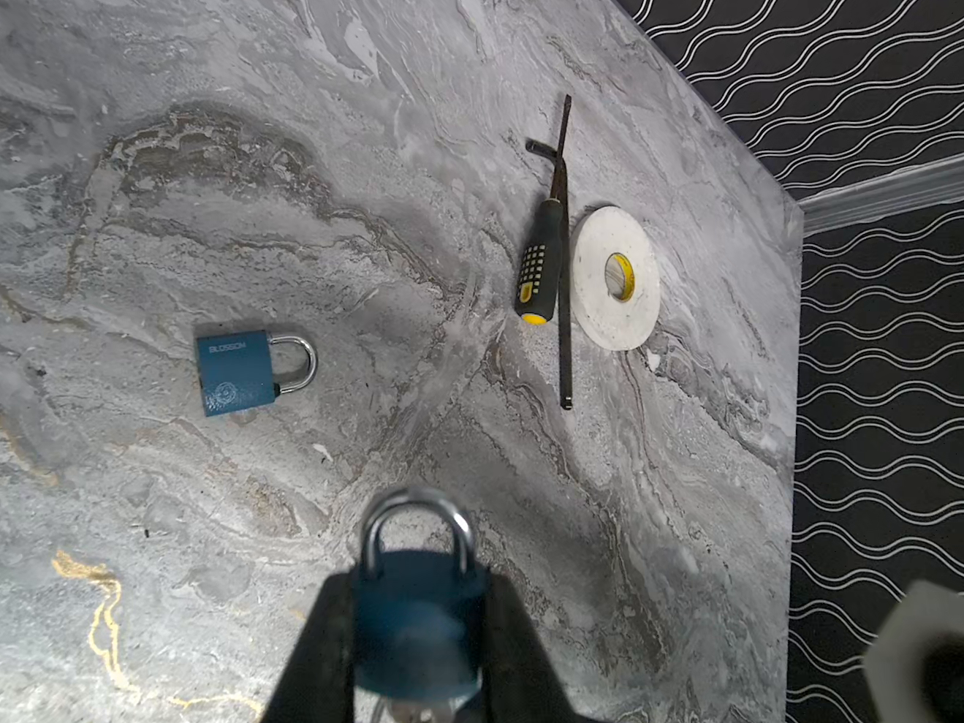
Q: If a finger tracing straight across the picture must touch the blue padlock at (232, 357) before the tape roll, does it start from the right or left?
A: left
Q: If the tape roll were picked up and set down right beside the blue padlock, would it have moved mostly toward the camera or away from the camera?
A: toward the camera
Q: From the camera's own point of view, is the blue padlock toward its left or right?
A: left
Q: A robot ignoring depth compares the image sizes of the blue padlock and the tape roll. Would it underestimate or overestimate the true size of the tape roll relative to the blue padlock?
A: underestimate
